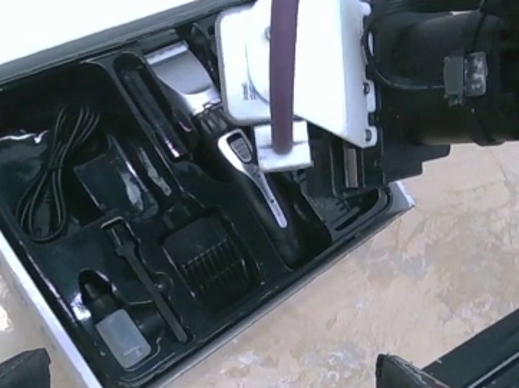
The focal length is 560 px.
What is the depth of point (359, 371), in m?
0.441
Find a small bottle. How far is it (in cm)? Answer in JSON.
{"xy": [115, 327], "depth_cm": 31.8}
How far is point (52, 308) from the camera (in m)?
0.303
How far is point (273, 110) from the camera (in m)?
0.188
